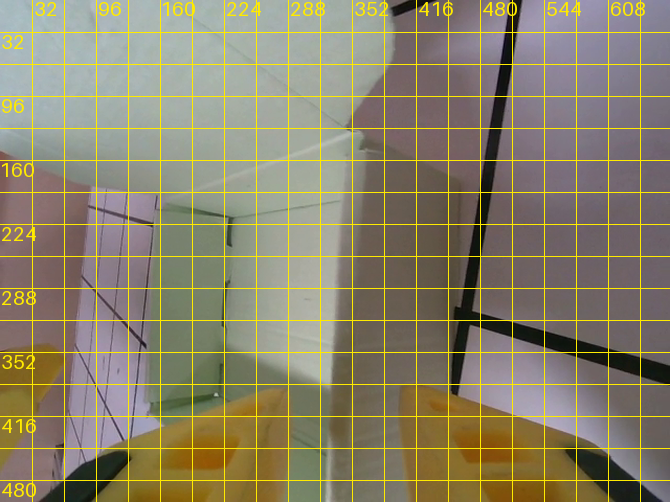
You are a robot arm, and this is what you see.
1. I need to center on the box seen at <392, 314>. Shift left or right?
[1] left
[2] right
[2]
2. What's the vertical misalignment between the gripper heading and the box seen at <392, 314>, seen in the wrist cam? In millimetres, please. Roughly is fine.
11 mm up
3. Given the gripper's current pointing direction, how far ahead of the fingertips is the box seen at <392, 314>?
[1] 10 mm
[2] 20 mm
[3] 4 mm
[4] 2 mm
[2]
